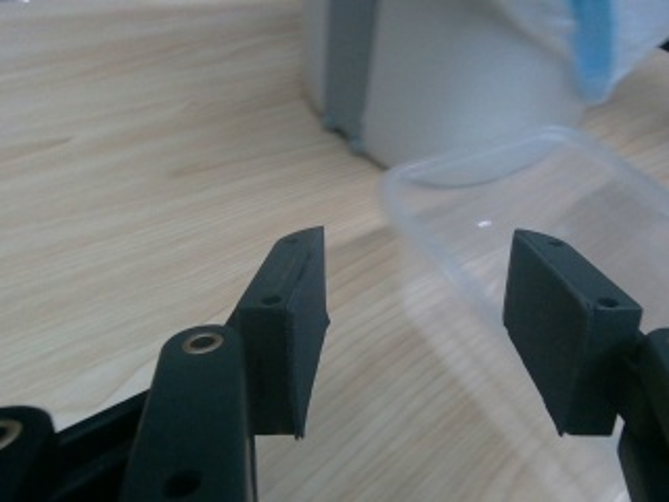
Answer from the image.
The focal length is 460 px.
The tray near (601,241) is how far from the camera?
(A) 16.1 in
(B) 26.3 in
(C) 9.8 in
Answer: (C) 9.8 in
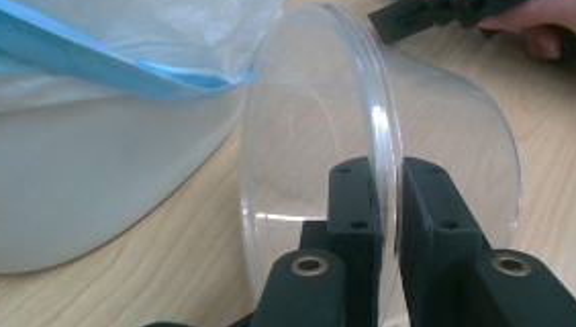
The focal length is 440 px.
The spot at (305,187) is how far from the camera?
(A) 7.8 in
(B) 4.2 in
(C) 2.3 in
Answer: (A) 7.8 in
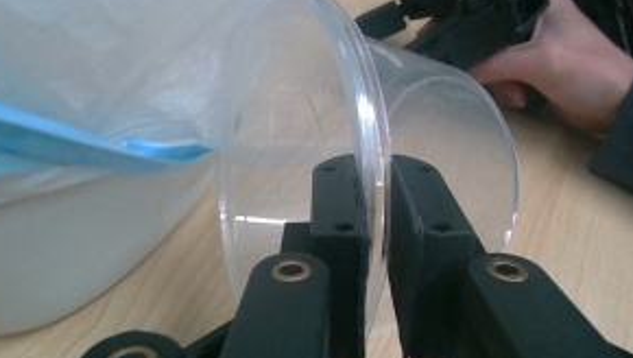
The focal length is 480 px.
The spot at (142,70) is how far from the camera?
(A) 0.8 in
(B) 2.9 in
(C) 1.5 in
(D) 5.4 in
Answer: (D) 5.4 in
